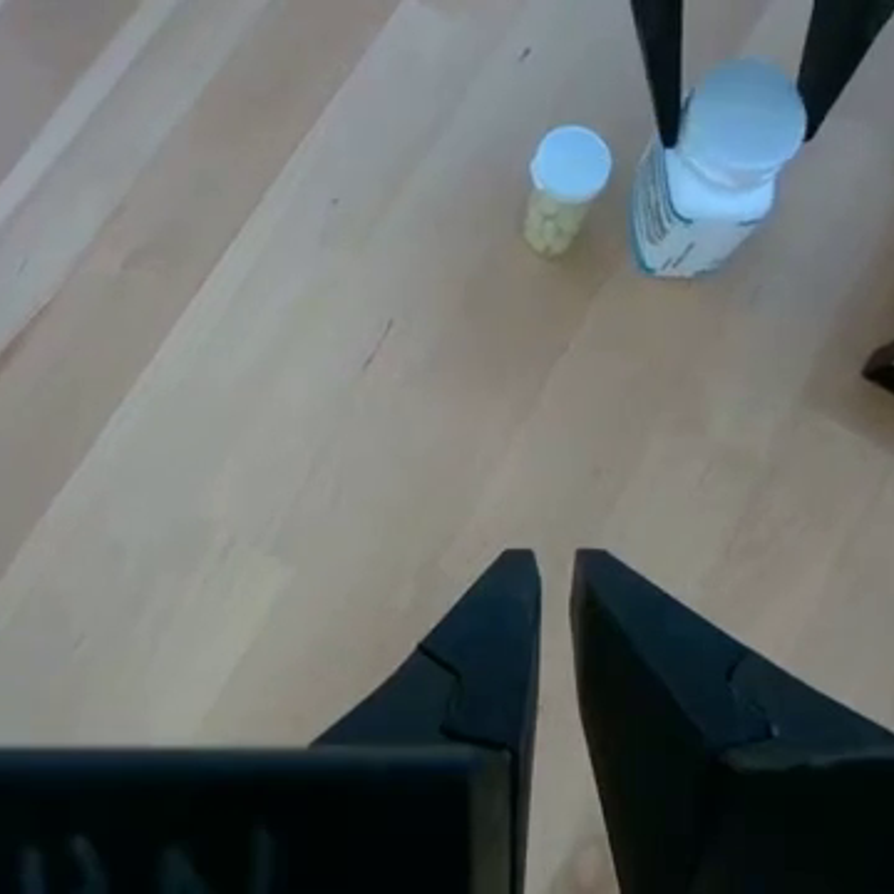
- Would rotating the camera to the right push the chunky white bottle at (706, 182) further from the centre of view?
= no
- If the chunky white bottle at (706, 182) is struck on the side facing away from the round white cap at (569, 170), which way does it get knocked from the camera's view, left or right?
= left
